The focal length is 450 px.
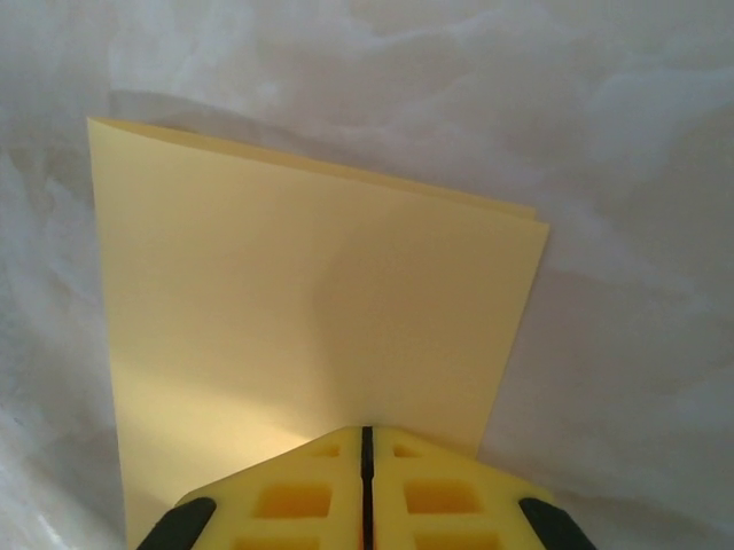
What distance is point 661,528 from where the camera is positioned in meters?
0.072

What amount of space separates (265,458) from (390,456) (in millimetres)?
44

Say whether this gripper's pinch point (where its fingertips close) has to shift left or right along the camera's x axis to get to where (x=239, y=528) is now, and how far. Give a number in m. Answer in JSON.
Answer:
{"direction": "left", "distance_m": 0.017}

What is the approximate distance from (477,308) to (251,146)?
53mm

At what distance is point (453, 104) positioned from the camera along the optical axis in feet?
0.227

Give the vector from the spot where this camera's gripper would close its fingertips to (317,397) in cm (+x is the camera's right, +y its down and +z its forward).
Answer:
(-1.1, -1.1, 0.2)

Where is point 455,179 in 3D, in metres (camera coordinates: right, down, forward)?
(0.014, -0.016, 0.072)

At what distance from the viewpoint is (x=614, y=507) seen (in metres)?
0.074

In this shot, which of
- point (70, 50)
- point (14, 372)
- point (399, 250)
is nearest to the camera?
point (399, 250)

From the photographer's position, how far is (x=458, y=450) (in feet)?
0.279

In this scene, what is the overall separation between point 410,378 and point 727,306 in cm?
5.0

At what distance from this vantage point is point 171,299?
10.6 centimetres

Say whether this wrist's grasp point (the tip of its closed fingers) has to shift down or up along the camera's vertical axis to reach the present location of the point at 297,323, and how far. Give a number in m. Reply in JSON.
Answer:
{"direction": "up", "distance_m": 0.026}

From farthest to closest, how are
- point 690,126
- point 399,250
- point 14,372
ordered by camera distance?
1. point 14,372
2. point 399,250
3. point 690,126

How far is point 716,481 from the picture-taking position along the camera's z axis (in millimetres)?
66

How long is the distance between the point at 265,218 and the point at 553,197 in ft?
0.170

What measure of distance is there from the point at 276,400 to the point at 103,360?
0.065 meters

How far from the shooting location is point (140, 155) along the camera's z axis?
3.82 inches

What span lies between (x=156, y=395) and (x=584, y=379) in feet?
0.339

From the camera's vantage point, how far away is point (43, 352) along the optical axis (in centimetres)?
14.6

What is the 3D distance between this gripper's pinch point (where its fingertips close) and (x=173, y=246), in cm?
6.2

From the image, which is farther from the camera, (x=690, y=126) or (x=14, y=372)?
(x=14, y=372)

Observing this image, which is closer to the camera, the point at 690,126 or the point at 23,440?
the point at 690,126

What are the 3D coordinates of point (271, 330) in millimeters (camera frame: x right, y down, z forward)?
(-20, 11, 95)

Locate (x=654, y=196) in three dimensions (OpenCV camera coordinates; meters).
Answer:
(0.039, -0.011, 0.061)

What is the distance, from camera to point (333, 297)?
8.6 centimetres

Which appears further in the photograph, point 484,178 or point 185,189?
point 185,189
